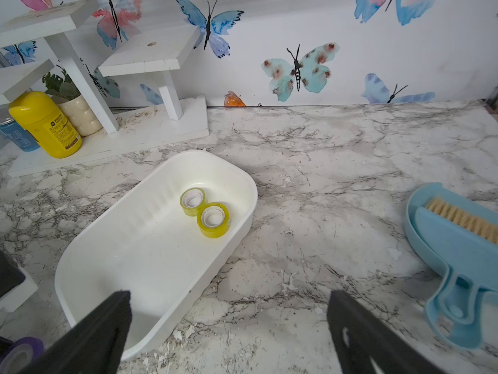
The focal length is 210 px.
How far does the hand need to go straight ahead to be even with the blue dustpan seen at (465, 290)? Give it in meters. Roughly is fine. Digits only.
0.08
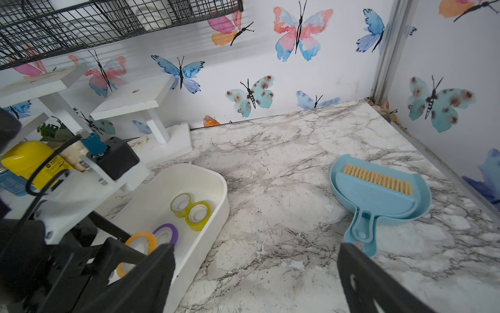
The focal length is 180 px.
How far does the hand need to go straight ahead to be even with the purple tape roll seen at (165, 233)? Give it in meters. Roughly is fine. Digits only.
0.16
